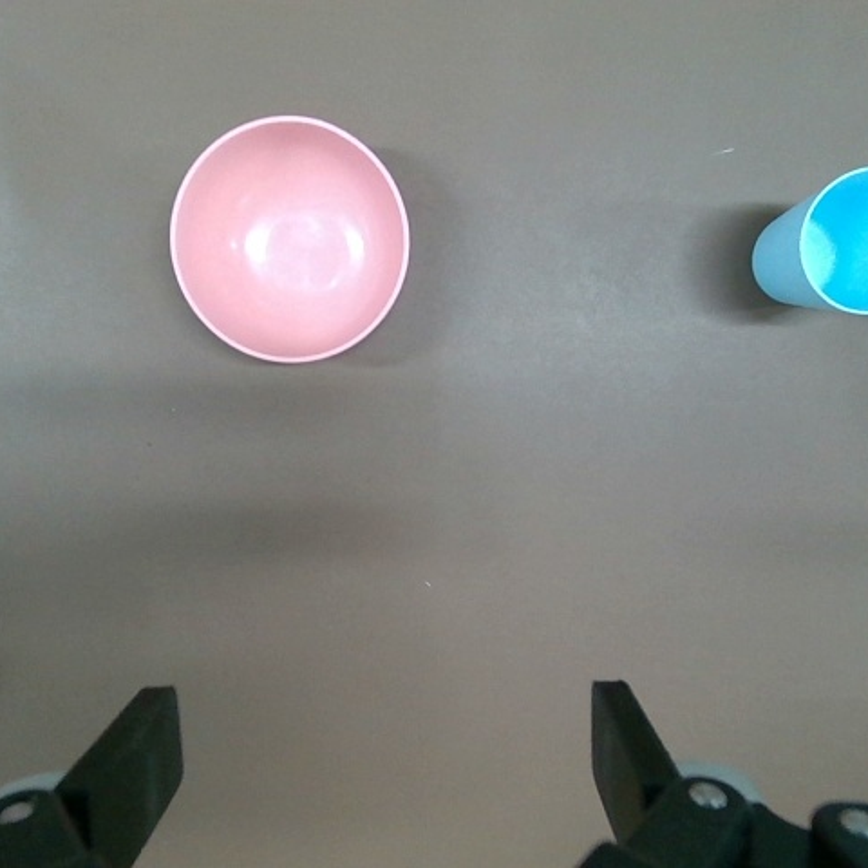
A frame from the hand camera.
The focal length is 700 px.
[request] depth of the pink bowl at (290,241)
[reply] 43.1cm from the camera.
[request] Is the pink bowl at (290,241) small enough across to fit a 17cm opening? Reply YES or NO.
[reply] YES
